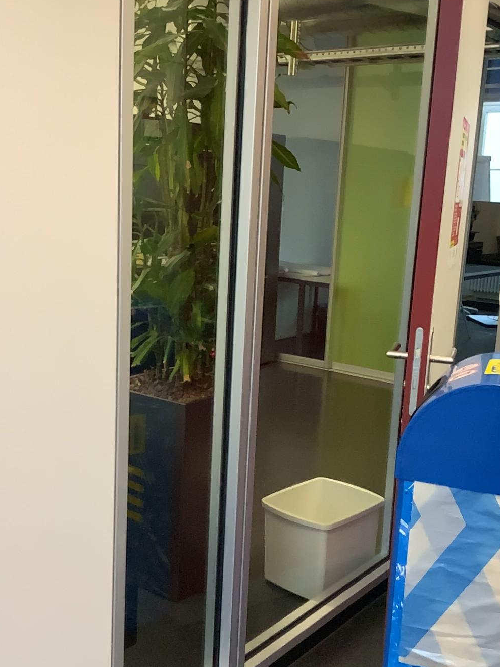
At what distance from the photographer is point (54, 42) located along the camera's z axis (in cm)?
143

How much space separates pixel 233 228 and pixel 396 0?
114 centimetres

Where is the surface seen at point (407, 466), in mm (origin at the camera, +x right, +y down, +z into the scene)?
(335, 284, 1721)

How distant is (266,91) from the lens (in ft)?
6.35

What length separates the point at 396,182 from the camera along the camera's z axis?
2773 mm

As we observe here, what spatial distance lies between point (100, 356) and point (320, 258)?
1.35 m

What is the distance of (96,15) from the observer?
4.89 feet

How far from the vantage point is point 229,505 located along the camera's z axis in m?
2.15

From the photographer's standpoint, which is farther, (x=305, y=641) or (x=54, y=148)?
(x=305, y=641)

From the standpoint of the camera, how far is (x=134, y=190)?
285 centimetres

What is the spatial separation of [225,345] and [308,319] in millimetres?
702

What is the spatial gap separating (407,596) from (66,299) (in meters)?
0.97

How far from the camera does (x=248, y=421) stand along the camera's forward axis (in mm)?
2093

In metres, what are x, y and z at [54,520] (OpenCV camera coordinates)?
(-0.39, 0.37, 1.61)

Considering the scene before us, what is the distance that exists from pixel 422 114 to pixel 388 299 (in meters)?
1.01

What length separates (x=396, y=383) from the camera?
2846 mm

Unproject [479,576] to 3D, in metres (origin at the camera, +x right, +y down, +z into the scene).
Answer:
(0.48, 0.51, 1.70)

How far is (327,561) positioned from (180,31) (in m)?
1.88

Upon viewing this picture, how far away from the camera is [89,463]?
1.66 metres
